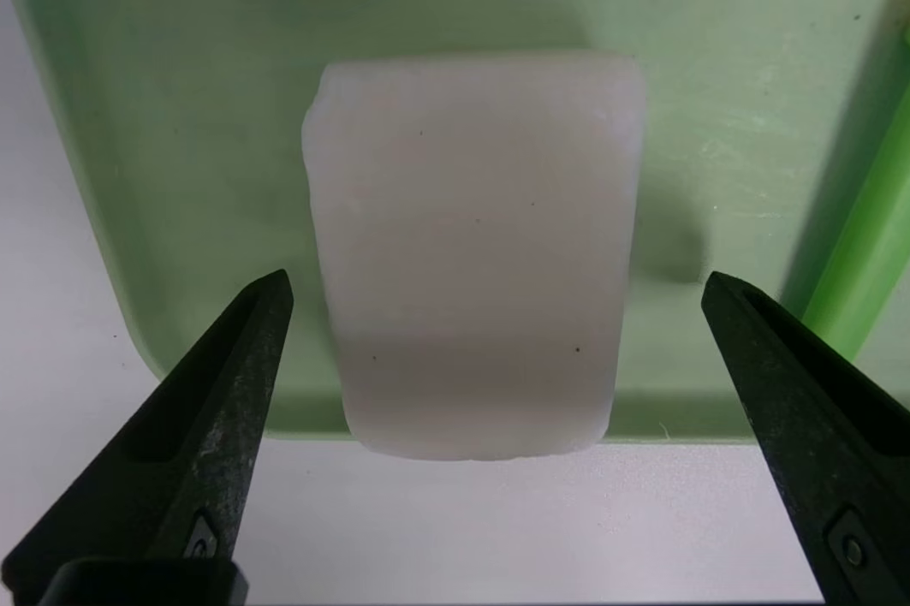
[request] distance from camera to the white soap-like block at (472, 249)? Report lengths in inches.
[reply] It's about 4.0 in away.
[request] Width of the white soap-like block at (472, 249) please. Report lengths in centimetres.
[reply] Close to 5.9 cm.
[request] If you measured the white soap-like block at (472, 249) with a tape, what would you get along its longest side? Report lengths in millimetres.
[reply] Roughly 83 mm at its longest.
